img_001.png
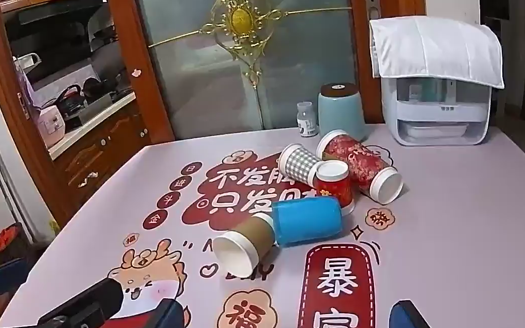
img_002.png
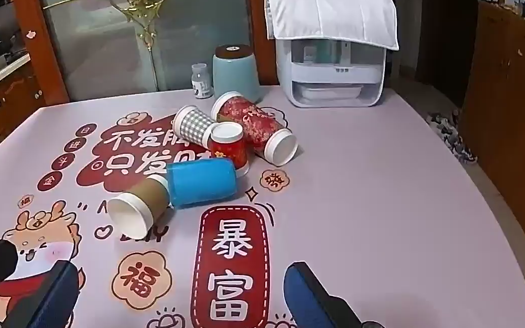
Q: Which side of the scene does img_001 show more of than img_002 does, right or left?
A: left
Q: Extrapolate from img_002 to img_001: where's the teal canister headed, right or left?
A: right
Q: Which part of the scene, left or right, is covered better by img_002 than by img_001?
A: right
